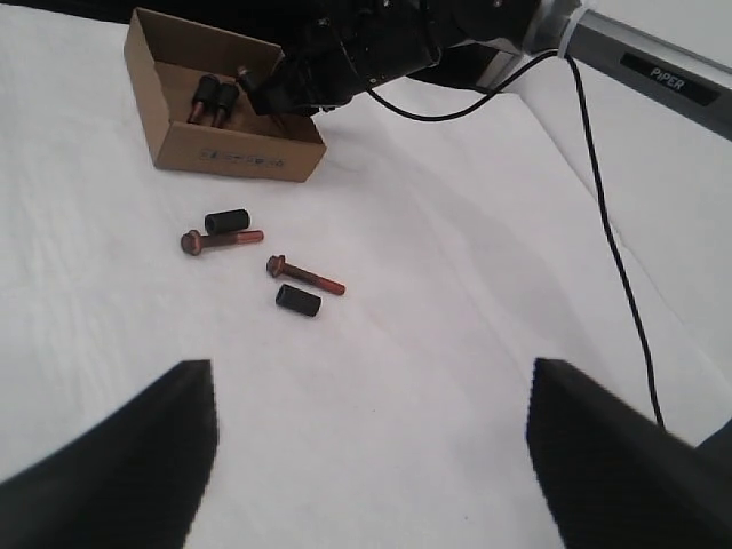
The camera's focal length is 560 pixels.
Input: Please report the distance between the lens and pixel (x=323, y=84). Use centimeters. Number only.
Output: 48.9
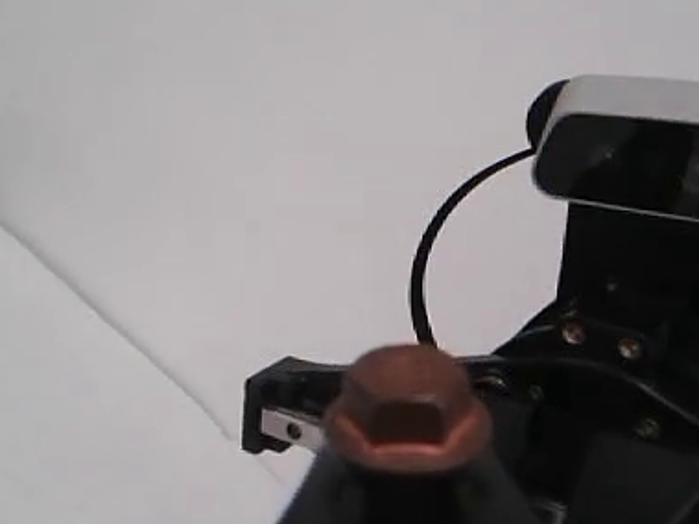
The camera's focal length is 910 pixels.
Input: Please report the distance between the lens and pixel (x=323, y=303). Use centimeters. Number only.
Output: 80.4
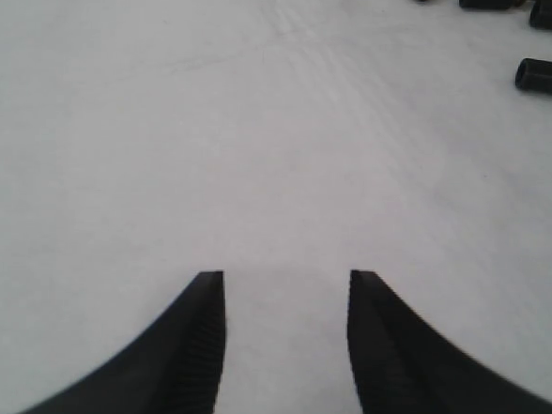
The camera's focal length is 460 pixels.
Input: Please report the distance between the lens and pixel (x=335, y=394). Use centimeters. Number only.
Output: 18.1
